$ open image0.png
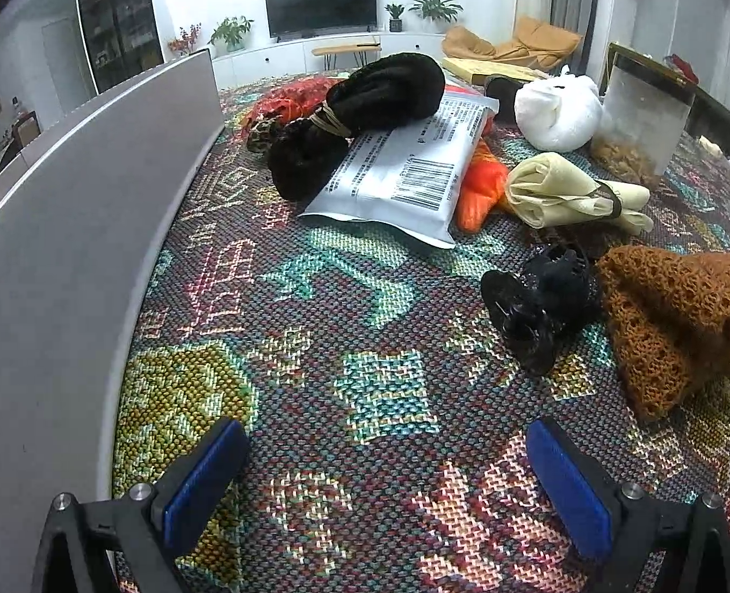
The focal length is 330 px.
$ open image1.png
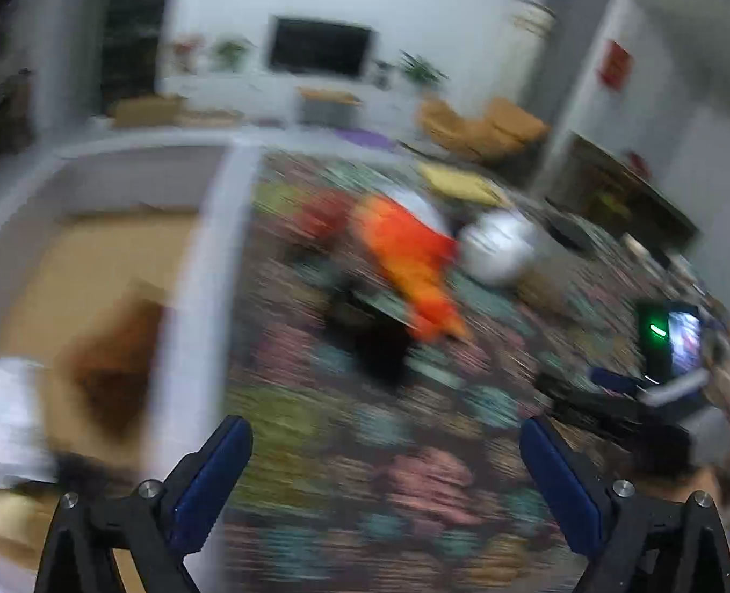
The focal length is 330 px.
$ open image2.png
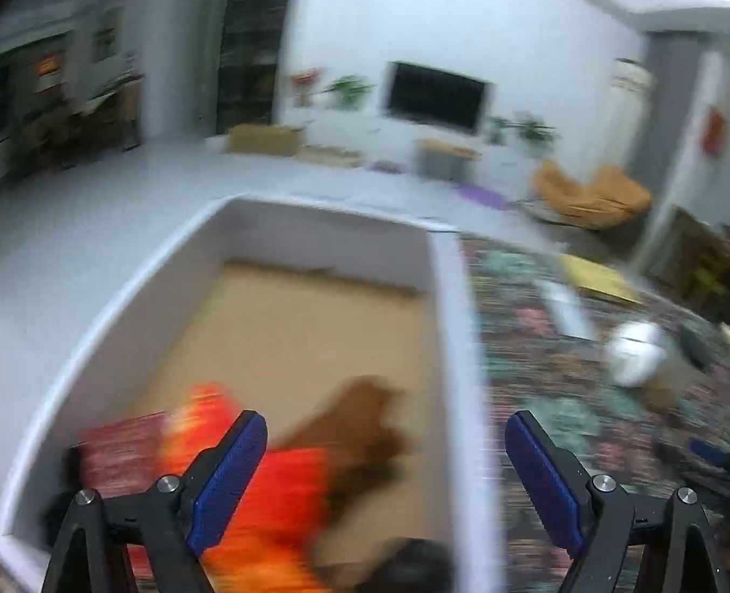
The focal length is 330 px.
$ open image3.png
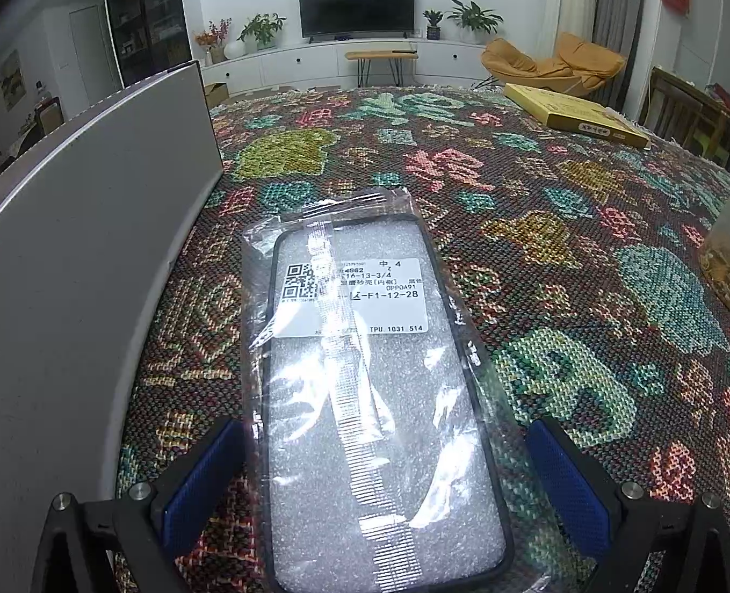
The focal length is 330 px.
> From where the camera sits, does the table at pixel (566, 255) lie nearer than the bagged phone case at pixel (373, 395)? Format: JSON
{"answer": false}
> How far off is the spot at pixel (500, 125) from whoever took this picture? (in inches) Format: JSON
{"answer_in": 12}
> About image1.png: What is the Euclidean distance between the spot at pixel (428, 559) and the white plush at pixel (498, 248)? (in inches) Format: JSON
{"answer_in": 14}
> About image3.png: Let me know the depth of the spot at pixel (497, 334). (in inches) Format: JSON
{"answer_in": 5}
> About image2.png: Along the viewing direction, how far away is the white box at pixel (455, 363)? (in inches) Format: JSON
{"answer_in": 9}
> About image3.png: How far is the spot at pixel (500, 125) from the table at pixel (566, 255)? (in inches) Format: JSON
{"answer_in": 8}
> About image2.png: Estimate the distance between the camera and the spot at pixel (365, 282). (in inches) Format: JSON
{"answer_in": 18}
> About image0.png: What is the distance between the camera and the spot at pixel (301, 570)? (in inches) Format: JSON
{"answer_in": 3}
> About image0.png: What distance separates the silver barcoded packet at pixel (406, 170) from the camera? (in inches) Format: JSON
{"answer_in": 7}
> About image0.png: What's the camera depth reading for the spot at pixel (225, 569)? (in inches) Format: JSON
{"answer_in": 3}
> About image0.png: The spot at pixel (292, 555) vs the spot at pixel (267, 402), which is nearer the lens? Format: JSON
{"answer": "spot at pixel (292, 555)"}
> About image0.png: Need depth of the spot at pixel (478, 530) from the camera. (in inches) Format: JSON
{"answer_in": 3}
